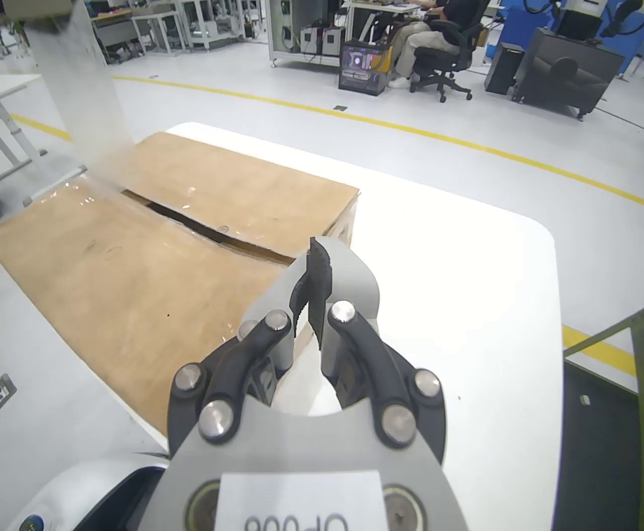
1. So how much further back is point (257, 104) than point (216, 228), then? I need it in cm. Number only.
208.9
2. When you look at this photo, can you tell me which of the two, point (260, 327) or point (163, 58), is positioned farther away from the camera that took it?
point (163, 58)
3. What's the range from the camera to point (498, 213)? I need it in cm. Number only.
44.9
